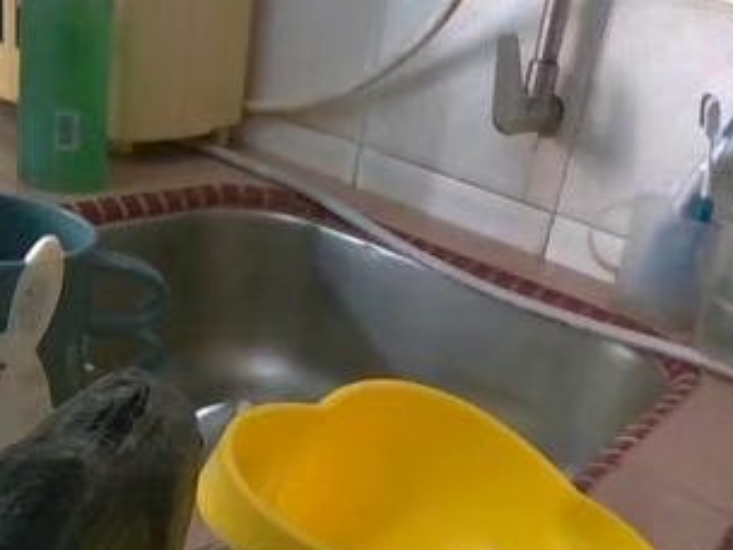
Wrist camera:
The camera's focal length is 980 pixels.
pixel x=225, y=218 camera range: 31.0 inches
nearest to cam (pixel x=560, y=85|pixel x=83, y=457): pixel x=83, y=457
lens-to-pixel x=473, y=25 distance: 30.8 inches
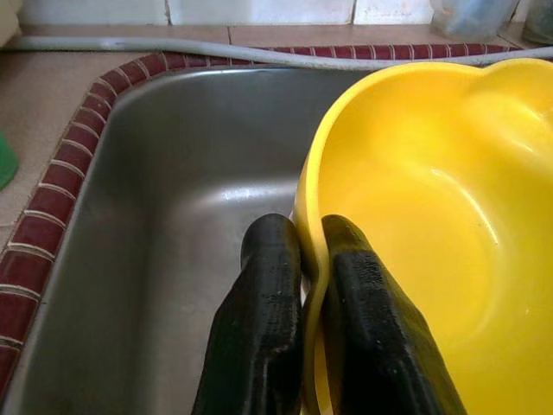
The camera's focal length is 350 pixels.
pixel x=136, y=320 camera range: 9.5 inches
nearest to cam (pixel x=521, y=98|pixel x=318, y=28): pixel x=521, y=98
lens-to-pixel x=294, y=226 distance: 3.5 inches
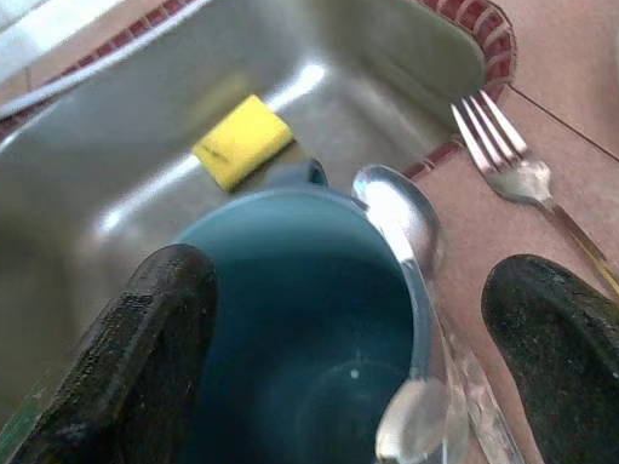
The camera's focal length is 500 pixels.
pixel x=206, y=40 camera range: 18.7 inches
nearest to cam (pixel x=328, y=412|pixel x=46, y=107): pixel x=328, y=412
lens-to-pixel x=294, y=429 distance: 7.3 inches
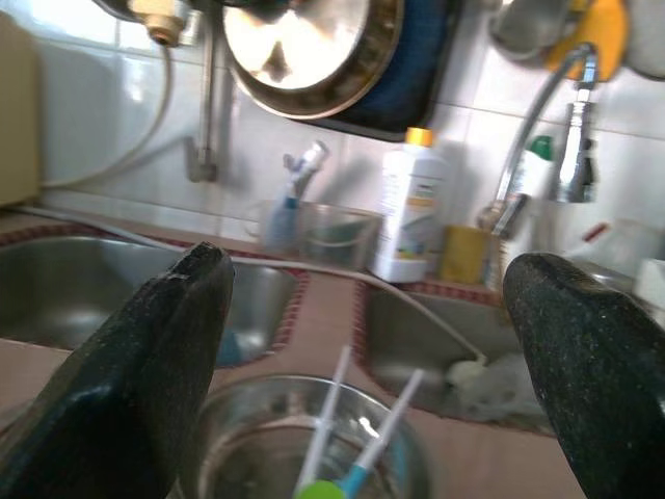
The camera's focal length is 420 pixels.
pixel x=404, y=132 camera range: 25.4 inches
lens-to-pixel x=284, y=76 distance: 23.6 inches
